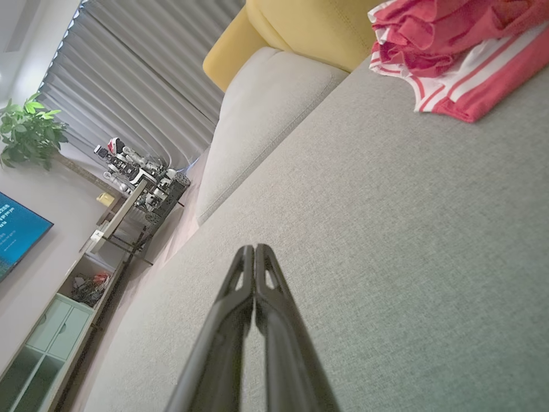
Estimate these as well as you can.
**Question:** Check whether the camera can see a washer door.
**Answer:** No

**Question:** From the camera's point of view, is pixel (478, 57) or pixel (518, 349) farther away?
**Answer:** Pixel (478, 57)

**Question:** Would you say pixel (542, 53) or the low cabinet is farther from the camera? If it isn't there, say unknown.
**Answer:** The low cabinet

